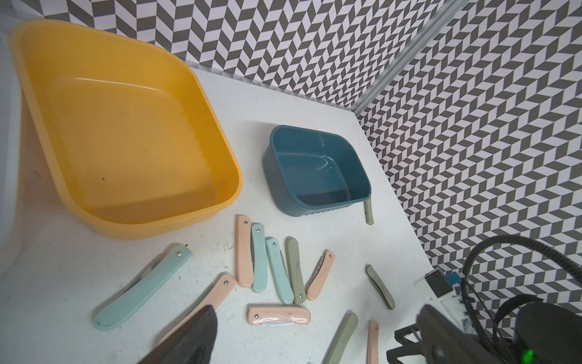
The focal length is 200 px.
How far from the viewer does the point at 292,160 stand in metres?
0.461

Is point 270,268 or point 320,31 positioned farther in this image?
point 320,31

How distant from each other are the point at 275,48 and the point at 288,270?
46.2cm

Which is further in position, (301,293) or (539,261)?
(539,261)

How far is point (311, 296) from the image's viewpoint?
34.0 centimetres

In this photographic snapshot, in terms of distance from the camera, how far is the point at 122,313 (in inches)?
8.12

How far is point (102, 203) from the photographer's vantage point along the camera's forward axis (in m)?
0.233

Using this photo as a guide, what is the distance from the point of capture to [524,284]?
21.45 inches

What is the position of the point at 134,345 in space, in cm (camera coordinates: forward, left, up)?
(20.5, 17.3, -14.5)

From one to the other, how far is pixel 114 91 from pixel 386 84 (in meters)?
0.750

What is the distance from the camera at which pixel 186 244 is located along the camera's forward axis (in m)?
0.270

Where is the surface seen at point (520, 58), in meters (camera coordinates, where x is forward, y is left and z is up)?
(0.497, -0.527, 0.307)

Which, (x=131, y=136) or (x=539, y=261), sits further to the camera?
(x=539, y=261)

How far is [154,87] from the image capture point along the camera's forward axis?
32.3cm

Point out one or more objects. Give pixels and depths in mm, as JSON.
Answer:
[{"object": "yellow box", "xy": [233, 176], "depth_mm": 289}, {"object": "mint knife", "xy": [142, 283], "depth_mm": 224}]

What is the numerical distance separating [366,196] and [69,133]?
0.498m

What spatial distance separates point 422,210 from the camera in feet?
2.342

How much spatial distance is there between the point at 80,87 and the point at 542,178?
3.005 feet
